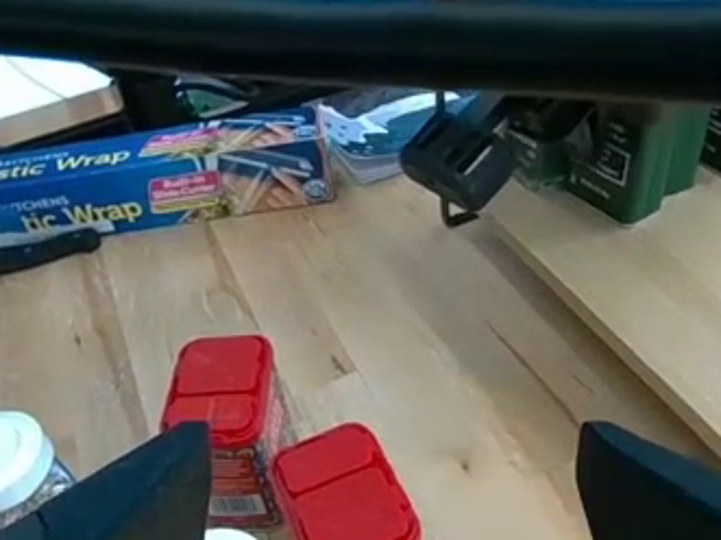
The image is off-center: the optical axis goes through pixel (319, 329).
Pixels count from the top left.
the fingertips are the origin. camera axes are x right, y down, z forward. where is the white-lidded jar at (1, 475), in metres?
(-0.141, 0.038, 0.169)
